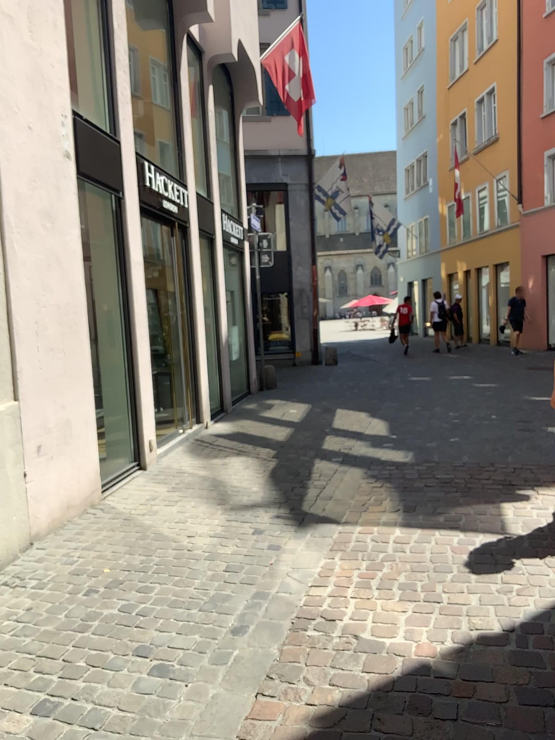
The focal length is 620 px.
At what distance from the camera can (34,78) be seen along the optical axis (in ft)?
12.4

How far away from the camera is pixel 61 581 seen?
3.19 meters

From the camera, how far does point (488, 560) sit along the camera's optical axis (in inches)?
123

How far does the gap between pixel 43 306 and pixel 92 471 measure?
130cm

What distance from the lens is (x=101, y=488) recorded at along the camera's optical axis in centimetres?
480

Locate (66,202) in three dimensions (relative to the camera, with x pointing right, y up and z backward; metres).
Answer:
(-1.42, 1.10, -4.16)

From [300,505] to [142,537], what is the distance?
3.56 ft

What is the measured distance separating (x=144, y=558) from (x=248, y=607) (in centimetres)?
85

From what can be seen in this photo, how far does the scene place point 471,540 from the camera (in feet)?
11.3

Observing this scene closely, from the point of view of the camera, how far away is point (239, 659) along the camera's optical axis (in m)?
2.45

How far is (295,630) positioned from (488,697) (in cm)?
84

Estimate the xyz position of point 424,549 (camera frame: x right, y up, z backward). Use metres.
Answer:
(0.79, -0.98, -3.36)

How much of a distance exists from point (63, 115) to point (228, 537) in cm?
299

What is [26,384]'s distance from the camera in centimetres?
363

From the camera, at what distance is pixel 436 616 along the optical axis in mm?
2654

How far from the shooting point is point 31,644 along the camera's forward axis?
2580 millimetres

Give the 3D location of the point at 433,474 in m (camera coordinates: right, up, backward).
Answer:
(1.16, -0.80, -4.67)

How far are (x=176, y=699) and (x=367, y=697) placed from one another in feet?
2.21
